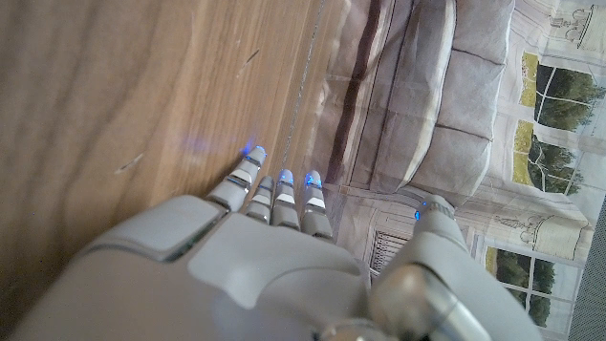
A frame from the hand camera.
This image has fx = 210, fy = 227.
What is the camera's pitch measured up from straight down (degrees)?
83°.

